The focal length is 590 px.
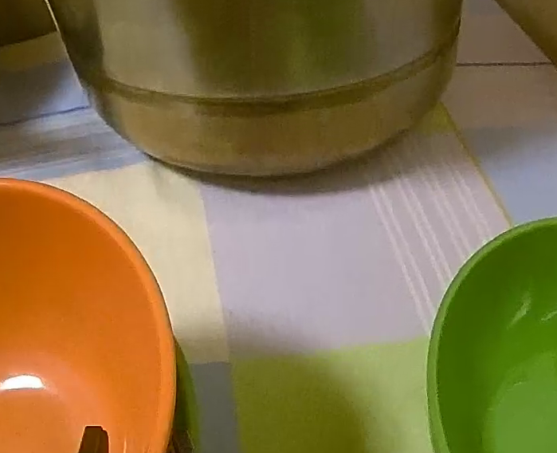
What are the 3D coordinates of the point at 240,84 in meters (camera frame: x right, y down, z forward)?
(-0.017, -0.068, 0.284)

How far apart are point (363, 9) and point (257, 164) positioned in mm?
105

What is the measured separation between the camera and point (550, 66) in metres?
0.437

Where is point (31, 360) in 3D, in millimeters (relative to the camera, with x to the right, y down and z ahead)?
(-82, 45, 183)

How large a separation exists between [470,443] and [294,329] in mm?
107

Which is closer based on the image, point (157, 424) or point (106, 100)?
point (157, 424)

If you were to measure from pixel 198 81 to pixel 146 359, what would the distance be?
175mm

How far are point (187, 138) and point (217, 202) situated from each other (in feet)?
0.157

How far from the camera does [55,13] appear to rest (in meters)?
0.309

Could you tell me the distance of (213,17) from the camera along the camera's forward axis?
257 mm

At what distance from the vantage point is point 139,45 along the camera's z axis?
0.912ft

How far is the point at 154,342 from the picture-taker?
0.132 m

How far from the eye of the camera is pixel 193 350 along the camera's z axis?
0.941 ft

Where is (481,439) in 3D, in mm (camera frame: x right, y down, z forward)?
(90, 85, 232)

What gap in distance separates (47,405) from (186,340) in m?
0.116

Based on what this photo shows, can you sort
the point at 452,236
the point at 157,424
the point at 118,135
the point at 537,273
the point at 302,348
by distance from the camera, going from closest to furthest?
the point at 157,424 → the point at 537,273 → the point at 302,348 → the point at 452,236 → the point at 118,135

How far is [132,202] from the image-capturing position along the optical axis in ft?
1.161

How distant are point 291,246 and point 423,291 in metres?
0.076

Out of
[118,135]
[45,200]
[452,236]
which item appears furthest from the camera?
[118,135]

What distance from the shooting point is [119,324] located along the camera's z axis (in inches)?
6.30

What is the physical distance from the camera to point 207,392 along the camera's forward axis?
27.2cm

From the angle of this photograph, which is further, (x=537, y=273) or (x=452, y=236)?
(x=452, y=236)

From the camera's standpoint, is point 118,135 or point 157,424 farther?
point 118,135
